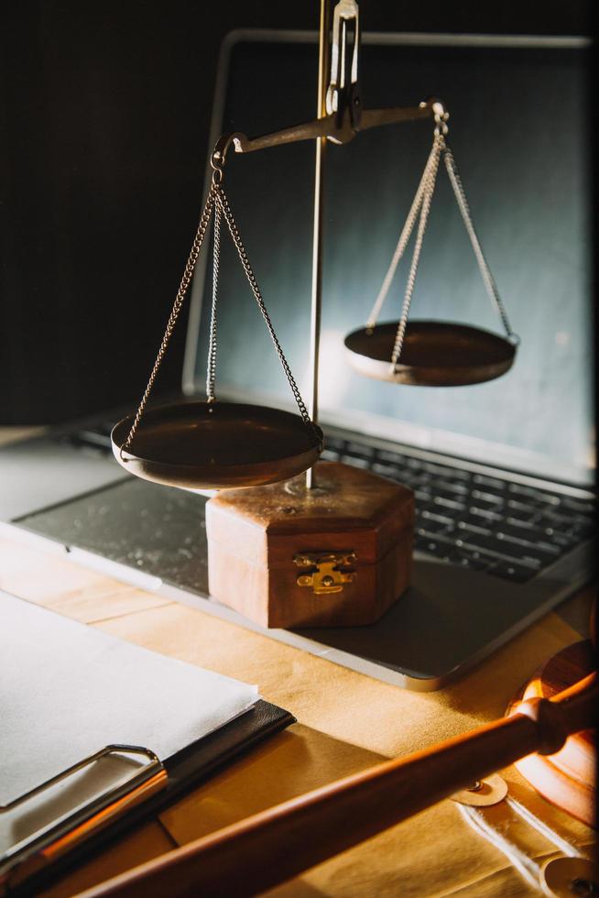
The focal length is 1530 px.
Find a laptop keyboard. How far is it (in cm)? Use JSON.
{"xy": [479, 512], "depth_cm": 82.6}
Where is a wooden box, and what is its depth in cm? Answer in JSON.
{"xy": [312, 548], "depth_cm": 67.1}
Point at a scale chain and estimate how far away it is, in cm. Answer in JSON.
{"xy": [175, 310], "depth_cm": 60.8}
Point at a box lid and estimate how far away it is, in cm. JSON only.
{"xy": [312, 515], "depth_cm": 67.1}
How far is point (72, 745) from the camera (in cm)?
58.2
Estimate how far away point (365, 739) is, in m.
0.619
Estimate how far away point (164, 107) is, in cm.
100.3
